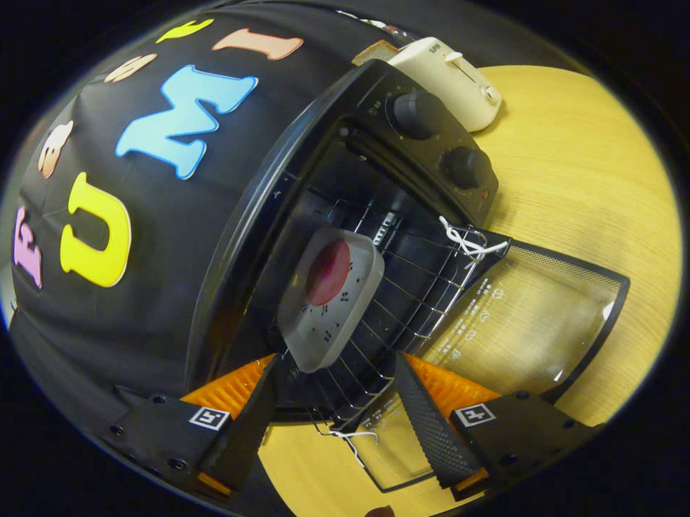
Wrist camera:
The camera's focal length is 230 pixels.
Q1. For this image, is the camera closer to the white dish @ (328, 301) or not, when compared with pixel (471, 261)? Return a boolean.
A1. False

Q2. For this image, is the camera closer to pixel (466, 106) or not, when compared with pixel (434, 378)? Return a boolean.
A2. False

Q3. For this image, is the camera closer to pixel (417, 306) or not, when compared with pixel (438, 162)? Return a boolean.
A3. False

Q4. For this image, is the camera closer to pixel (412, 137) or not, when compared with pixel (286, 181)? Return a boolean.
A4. False

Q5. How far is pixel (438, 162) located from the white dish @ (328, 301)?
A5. Approximately 156 mm

